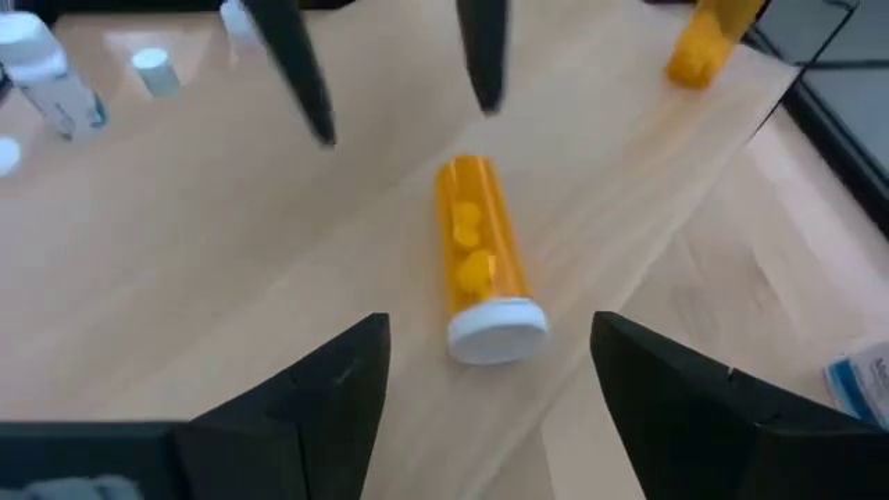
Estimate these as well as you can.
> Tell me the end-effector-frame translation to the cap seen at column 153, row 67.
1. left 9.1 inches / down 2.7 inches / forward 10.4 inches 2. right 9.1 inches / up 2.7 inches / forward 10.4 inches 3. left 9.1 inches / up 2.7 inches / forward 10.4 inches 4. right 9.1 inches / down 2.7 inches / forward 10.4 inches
3. left 9.1 inches / up 2.7 inches / forward 10.4 inches
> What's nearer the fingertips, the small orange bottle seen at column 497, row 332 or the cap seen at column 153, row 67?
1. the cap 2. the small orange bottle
2. the small orange bottle
